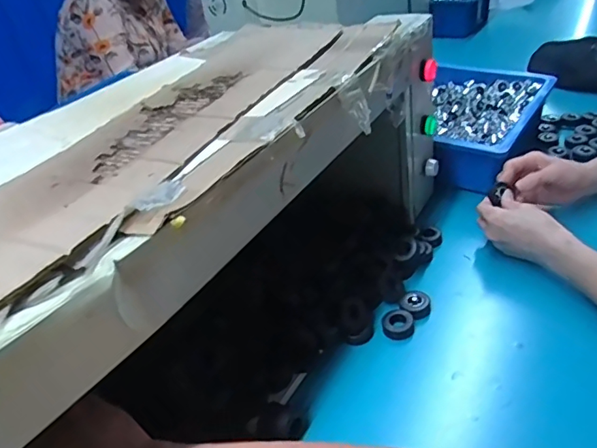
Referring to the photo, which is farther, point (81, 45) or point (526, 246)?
point (81, 45)

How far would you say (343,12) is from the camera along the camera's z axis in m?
1.24

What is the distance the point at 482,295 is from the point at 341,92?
32.0 centimetres

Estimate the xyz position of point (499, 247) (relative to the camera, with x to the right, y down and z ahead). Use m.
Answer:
(0.273, 0.032, 0.679)

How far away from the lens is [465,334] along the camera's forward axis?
58.8cm

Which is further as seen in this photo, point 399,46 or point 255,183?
point 399,46

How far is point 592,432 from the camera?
49.7 cm

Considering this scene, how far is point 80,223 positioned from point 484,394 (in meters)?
0.42

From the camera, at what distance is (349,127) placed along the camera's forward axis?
1.784 feet

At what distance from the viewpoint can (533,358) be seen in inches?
21.69

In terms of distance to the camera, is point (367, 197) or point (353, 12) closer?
point (367, 197)

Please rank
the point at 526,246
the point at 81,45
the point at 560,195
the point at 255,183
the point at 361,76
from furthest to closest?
the point at 81,45 → the point at 560,195 → the point at 526,246 → the point at 361,76 → the point at 255,183

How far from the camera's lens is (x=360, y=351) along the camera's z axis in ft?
1.98

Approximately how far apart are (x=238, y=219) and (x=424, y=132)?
17.83 inches

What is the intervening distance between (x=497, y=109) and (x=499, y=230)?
42.3 cm

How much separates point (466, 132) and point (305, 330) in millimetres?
571

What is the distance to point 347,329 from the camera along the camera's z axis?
60.0 centimetres

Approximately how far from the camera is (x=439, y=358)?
57.1 cm

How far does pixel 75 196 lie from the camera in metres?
0.40

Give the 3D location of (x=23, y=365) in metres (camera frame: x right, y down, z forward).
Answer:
(-0.149, 0.077, 0.283)

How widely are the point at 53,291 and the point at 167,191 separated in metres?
0.11

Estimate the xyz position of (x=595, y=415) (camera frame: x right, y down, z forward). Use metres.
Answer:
(0.306, 0.197, 0.506)

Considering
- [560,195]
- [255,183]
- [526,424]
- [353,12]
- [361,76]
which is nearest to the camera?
[255,183]
